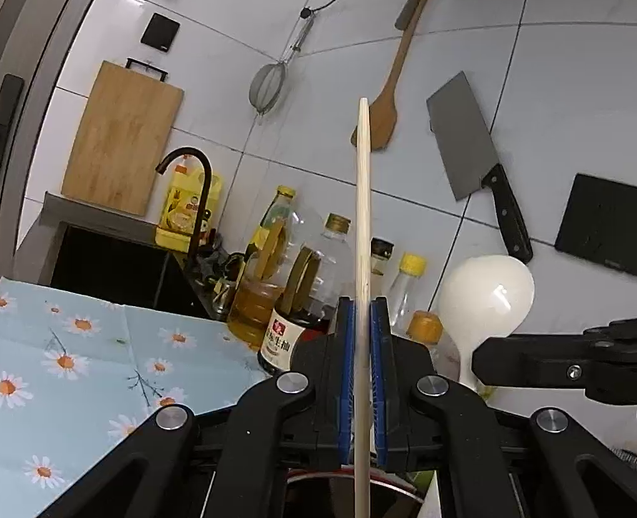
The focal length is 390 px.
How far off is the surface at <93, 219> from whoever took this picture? 89.8 cm
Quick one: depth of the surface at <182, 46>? 89.2 cm
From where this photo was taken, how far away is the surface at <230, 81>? 99.9 cm
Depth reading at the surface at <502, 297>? 13.8 cm
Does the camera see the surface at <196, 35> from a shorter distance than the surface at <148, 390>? No
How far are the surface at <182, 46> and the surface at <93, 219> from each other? 51.9 cm
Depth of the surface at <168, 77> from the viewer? 90.7 cm
